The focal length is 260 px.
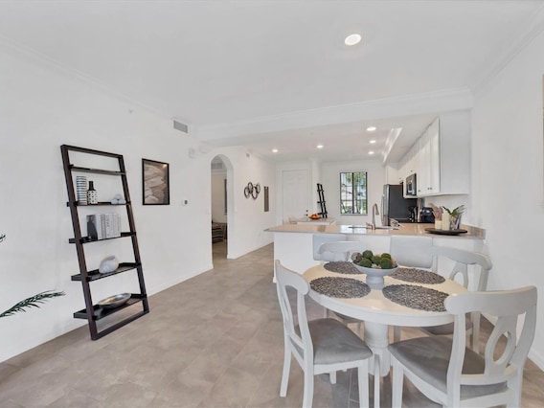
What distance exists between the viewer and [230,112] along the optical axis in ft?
12.3

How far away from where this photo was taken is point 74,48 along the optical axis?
2199 mm

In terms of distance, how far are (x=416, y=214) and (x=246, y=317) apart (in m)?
4.49

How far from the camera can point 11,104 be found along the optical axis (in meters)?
2.16

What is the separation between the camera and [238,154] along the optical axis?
6.07 metres

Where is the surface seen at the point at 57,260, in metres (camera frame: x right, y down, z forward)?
(-2.06, 0.55, 2.47)

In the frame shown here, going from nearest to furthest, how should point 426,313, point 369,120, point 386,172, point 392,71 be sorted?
1. point 426,313
2. point 392,71
3. point 369,120
4. point 386,172

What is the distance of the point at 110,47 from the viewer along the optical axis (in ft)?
7.19

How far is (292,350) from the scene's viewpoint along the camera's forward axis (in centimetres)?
162

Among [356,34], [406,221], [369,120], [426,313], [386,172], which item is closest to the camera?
[426,313]

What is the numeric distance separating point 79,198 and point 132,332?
4.68 ft

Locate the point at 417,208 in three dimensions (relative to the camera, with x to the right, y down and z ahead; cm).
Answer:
(312, 9, 563)

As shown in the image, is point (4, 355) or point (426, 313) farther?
point (4, 355)

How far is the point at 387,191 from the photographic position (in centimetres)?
599

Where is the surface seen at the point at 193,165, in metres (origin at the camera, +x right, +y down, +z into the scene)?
(-1.34, -0.66, 4.41)

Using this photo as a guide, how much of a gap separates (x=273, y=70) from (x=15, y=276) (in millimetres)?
2945

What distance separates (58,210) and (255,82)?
7.77 ft

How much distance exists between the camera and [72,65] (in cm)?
246

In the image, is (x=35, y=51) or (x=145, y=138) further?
(x=145, y=138)

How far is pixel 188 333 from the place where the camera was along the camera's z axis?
2.50 m

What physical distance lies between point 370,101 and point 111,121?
125 inches

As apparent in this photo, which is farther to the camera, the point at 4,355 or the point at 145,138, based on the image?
the point at 145,138

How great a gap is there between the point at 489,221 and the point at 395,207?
3102 millimetres
